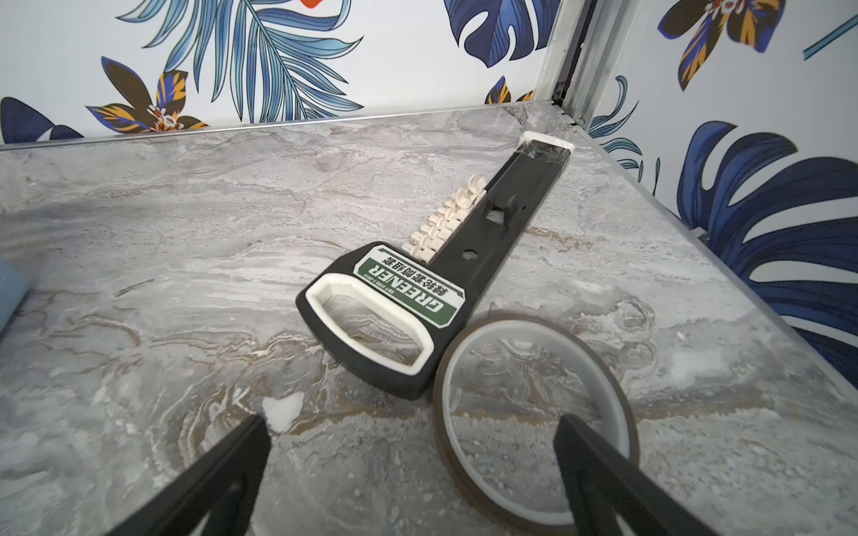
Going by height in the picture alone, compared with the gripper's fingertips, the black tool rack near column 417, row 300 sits higher.
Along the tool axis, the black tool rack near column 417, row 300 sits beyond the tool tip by 9.0 centimeters.
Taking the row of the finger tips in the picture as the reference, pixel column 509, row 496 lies below it.
